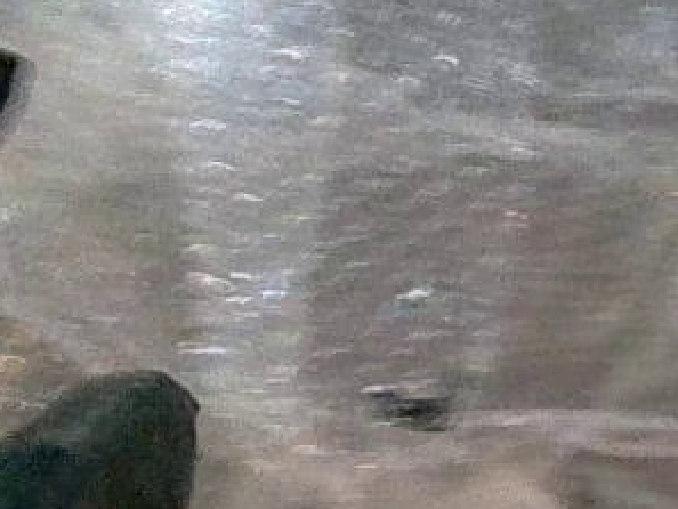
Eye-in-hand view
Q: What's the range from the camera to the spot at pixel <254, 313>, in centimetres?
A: 27.8 centimetres
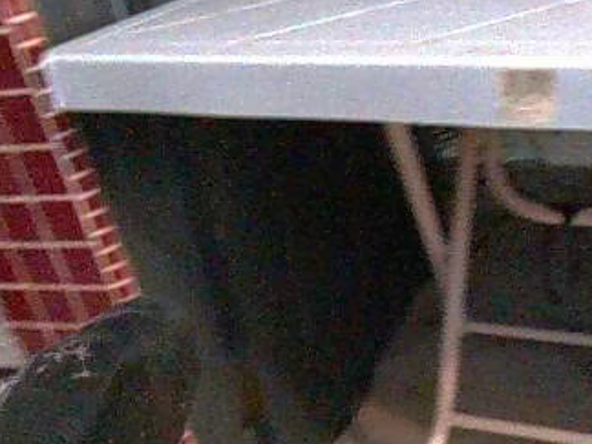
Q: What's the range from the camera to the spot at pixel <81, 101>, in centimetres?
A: 59.6 centimetres
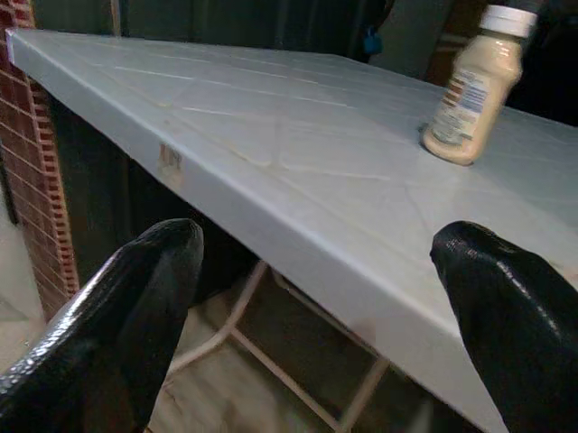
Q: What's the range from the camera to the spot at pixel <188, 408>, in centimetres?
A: 81.3 centimetres
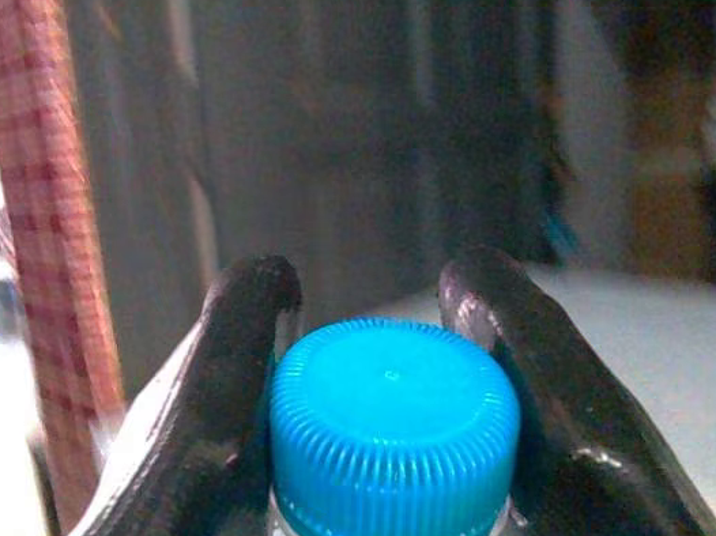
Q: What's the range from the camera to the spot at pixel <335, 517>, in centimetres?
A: 6.2 centimetres
